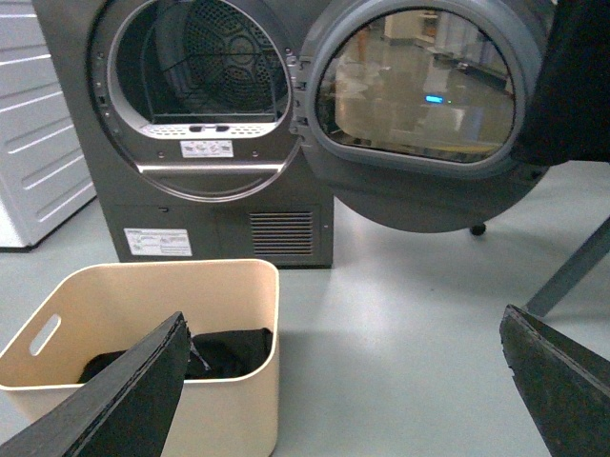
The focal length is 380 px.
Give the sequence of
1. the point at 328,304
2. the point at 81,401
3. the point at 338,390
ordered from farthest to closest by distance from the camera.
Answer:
the point at 328,304 → the point at 338,390 → the point at 81,401

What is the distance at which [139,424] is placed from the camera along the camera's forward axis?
75 mm

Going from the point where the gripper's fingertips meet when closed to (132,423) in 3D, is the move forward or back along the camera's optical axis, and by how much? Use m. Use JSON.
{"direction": "back", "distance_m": 0.027}

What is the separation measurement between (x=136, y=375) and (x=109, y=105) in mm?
911

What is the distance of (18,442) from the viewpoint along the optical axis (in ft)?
0.199

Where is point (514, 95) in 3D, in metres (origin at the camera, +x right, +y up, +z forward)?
(0.337, 0.222, 0.607)

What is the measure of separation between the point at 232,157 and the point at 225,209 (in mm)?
135

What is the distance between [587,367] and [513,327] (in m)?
0.019

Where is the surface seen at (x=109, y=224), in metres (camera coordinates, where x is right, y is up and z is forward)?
(-0.508, 0.023, 0.977)

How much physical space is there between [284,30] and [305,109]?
16.1 cm

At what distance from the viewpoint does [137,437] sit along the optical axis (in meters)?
0.075

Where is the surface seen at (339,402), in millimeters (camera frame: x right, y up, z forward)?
(62, -307, 685)

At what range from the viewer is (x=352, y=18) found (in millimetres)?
650

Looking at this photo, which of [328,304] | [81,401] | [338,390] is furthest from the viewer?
[328,304]

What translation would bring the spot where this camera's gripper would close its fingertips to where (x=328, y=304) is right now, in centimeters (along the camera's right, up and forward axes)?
(4.7, -14.8, 81.3)

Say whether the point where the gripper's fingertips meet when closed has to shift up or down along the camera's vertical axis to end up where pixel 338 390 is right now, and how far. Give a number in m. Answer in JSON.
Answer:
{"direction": "down", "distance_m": 0.272}

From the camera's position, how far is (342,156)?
78.2 centimetres

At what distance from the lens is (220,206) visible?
95.4cm

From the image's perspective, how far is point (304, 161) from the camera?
885 mm

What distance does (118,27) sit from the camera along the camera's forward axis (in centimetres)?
75.7

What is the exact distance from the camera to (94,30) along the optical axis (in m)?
0.764

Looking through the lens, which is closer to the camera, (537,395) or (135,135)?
(537,395)

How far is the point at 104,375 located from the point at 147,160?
91.9 cm

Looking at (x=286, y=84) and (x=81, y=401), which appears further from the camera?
(x=286, y=84)

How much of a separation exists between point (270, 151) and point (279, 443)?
0.605 meters

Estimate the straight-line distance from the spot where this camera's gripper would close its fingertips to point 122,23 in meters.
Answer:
0.873

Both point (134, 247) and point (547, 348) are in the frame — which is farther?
point (134, 247)
